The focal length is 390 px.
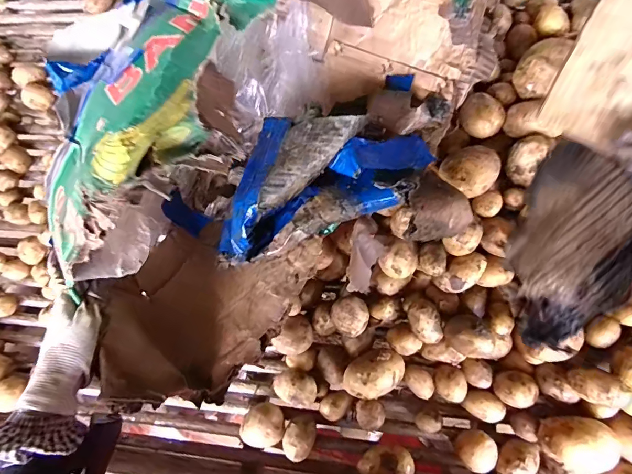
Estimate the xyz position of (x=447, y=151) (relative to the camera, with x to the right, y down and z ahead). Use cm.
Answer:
(17.8, -11.6, 52.9)

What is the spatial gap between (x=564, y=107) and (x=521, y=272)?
0.133 meters

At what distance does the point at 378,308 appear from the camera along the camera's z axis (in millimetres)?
507

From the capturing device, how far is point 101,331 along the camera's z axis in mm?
395

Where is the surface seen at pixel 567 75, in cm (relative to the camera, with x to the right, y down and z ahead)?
(19.5, -12.6, 30.4)

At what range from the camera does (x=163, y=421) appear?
568 millimetres

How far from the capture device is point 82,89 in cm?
42.4

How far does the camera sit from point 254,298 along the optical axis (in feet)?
1.491

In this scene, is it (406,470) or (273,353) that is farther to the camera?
(273,353)

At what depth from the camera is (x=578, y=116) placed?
30.5 cm

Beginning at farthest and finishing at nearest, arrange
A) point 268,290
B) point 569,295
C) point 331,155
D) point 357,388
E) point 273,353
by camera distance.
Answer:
point 273,353 → point 357,388 → point 268,290 → point 331,155 → point 569,295

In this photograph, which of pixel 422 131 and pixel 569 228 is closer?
pixel 569 228

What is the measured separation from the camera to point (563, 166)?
34.5 cm

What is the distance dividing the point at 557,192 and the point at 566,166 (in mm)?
26

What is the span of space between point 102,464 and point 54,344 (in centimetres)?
13.3

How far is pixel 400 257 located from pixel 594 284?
0.214 meters

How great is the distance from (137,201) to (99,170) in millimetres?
39

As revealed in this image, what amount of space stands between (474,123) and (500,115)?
0.032 m

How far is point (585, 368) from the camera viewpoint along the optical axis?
0.453 m

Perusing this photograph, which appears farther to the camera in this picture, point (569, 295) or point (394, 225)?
point (394, 225)

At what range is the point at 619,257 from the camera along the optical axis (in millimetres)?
289

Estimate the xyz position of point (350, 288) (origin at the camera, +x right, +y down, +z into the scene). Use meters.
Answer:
(0.042, 0.063, 0.480)

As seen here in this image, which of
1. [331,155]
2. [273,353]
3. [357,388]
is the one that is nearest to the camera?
[331,155]
